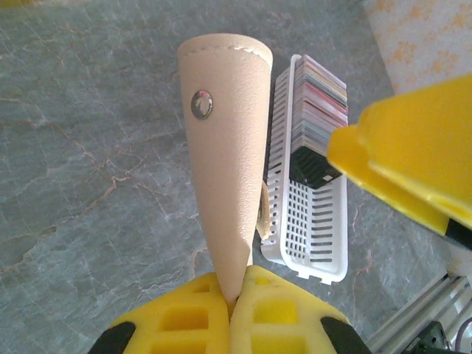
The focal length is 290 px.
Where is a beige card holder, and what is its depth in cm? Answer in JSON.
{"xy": [225, 69], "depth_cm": 6.7}
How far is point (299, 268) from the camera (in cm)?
27.3
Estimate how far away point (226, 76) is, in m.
0.07
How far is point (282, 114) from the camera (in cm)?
34.7
